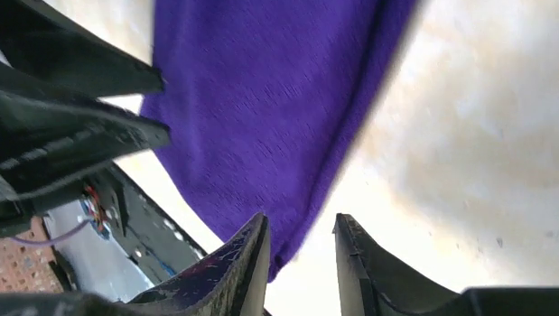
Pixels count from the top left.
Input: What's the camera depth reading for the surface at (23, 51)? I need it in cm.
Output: Approximately 22.3 centimetres
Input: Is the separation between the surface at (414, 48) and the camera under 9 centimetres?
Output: No
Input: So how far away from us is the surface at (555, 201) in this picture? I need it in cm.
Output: Approximately 11.3 centimetres
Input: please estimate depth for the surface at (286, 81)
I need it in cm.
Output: Approximately 17.7 centimetres
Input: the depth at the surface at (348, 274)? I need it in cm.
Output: Approximately 10.2 centimetres
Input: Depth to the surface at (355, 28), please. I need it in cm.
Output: Approximately 14.0 centimetres
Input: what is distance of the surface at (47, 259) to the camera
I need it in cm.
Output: Approximately 82.3 centimetres
